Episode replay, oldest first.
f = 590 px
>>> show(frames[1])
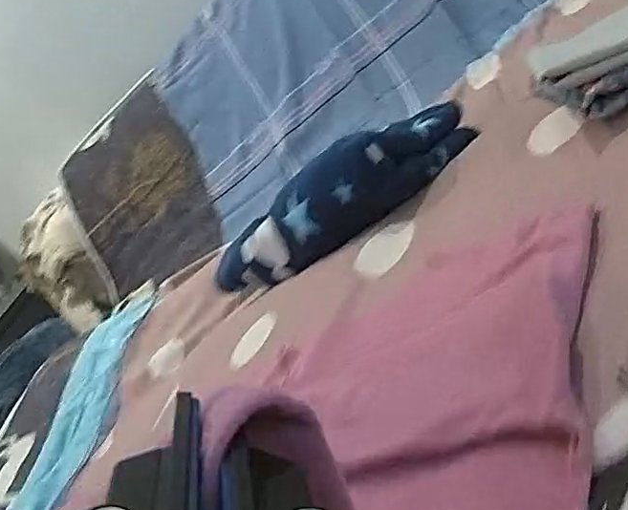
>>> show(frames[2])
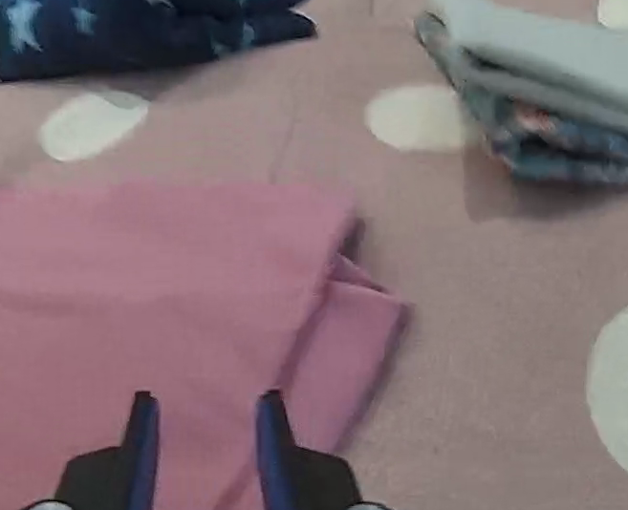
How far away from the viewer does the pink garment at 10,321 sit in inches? 9 inches
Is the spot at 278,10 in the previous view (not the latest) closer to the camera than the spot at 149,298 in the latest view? No
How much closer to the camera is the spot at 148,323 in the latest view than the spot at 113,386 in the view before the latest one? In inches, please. 29 inches
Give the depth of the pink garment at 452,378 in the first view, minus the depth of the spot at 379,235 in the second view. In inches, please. 4 inches
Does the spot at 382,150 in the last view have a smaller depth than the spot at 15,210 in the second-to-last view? Yes
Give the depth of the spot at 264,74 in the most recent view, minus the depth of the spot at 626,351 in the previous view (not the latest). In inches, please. 4 inches
